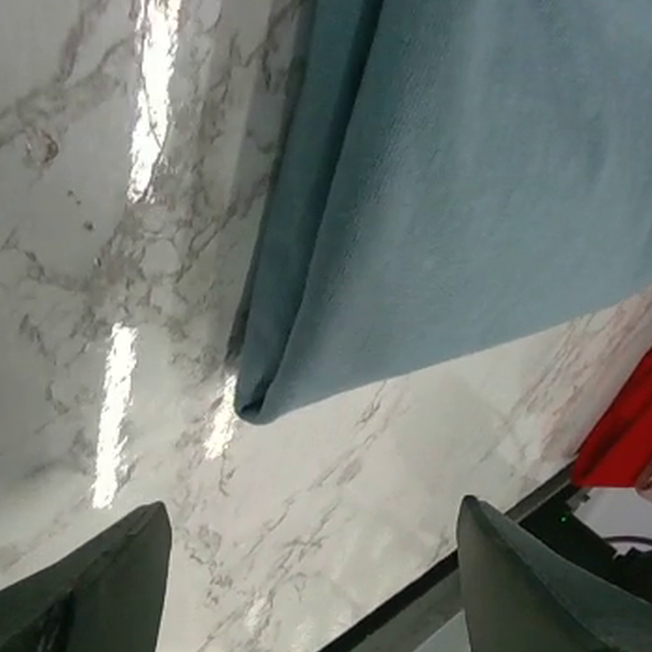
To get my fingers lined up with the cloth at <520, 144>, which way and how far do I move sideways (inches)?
1.6 right
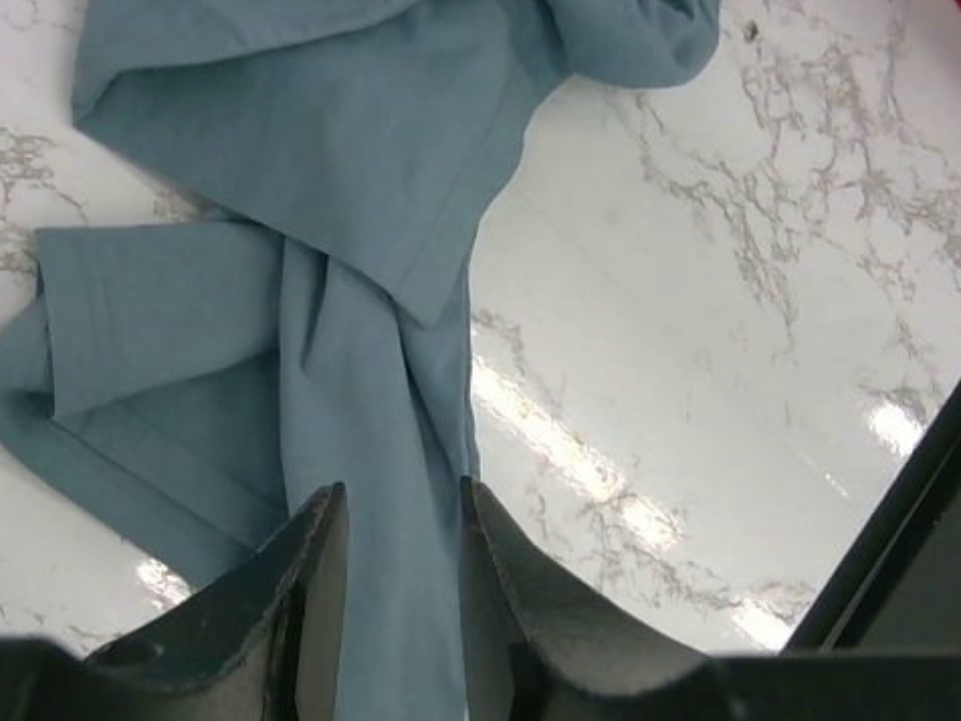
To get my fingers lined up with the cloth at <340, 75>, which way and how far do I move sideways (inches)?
1.0 left
